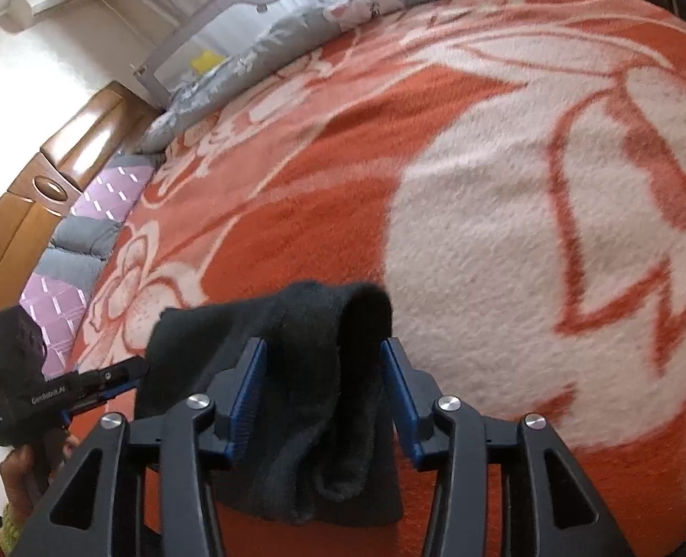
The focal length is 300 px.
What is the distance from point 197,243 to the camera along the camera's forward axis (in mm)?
454

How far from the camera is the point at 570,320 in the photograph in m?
0.139

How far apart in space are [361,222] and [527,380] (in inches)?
7.64

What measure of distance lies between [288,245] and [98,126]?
5.144 feet

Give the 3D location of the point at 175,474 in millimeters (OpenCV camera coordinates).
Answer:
(-36, 44, 49)

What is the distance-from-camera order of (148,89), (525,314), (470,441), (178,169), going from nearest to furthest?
(470,441)
(525,314)
(178,169)
(148,89)

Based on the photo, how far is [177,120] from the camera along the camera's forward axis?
3.104ft

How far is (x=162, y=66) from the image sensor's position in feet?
3.890

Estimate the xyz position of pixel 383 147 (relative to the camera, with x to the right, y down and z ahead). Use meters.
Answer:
(0.047, -0.148, 0.320)

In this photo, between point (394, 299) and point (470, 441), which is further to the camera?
point (394, 299)

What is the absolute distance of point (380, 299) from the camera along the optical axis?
14.2 cm

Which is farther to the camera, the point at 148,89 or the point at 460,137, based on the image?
the point at 148,89

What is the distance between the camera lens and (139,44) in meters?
1.275

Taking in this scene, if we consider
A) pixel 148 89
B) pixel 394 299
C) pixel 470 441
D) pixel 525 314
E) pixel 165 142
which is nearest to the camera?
pixel 470 441

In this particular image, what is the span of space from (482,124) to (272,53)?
791 mm

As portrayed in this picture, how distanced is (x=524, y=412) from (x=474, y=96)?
0.323 m

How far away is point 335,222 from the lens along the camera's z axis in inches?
11.64

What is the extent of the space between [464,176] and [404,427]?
21.9 cm

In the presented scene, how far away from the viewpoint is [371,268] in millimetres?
243

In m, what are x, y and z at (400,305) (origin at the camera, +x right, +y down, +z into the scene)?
(0.040, 0.019, 0.211)

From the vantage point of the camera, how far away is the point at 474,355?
165 mm

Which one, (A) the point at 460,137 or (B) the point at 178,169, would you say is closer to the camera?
(A) the point at 460,137

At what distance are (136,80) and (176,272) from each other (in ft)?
5.588
